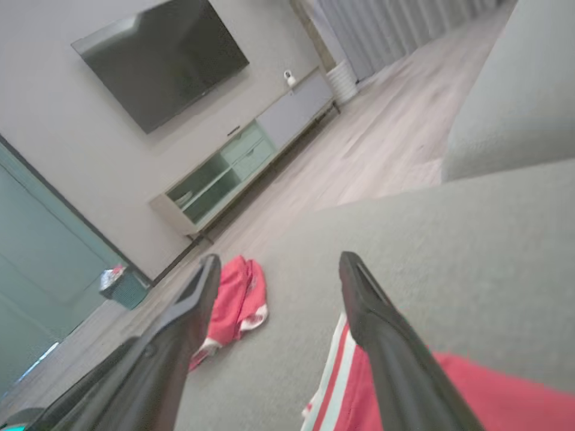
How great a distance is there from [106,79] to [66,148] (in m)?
0.572

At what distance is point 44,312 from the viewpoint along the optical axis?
2549 mm

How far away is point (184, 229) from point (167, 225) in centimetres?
22.4

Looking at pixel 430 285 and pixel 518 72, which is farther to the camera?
pixel 518 72

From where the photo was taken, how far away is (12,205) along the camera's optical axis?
247.5 centimetres

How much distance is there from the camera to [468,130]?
0.480 m

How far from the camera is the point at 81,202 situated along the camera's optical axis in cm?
196.8

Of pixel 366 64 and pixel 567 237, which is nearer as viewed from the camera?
pixel 567 237

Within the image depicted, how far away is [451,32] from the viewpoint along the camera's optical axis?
3.024 metres

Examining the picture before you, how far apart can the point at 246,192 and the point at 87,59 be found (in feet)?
5.009

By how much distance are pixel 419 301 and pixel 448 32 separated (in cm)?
370.8

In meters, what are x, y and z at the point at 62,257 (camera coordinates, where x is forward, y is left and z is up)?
(2.654, 2.134, -0.390)

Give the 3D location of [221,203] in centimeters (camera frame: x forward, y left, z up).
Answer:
(226.4, 50.6, 9.3)

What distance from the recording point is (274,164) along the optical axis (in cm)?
306.7

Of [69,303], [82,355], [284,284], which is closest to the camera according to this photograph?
[284,284]

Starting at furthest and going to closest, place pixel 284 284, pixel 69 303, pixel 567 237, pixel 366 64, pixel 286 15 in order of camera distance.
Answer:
pixel 366 64 → pixel 286 15 → pixel 69 303 → pixel 284 284 → pixel 567 237

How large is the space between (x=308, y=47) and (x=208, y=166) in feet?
6.493

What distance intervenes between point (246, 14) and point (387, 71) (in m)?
1.597

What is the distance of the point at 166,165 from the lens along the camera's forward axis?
234.2cm

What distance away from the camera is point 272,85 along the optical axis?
307.7 cm

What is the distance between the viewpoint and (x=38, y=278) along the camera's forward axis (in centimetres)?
254.2

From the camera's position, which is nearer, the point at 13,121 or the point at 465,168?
the point at 465,168

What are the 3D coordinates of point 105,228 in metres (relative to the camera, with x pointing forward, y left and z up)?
(2.037, 1.300, -0.090)
